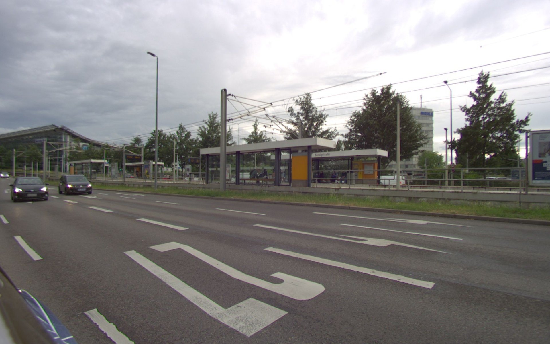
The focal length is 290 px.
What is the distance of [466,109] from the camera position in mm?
31370

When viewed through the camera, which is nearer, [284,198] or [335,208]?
[335,208]

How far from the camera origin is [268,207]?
12897 mm

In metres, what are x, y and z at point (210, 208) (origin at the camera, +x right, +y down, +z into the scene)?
(-2.66, 1.60, 12.61)

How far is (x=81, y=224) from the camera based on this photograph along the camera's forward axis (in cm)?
897

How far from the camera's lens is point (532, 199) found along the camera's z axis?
9.85m

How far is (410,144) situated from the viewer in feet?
117

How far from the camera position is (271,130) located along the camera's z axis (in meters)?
27.1

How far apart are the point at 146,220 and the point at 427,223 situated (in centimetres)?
875

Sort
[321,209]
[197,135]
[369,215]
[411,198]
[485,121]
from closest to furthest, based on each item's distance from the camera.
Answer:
1. [369,215]
2. [321,209]
3. [411,198]
4. [485,121]
5. [197,135]

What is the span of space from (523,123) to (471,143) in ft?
14.8

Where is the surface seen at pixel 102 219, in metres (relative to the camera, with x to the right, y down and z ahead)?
(-5.76, 1.62, 9.81)

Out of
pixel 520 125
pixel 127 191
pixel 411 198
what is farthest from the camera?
pixel 520 125

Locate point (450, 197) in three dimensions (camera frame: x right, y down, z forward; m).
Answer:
(7.17, 1.03, 11.42)

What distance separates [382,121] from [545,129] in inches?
965

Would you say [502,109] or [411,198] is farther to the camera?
[502,109]

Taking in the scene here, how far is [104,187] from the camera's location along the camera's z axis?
115 ft

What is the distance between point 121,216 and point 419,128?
3368 cm

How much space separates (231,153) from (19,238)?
1463 centimetres

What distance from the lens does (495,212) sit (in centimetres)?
889

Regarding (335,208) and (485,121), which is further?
(485,121)

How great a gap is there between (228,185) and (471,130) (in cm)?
2619

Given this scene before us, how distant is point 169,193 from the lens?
21661 mm
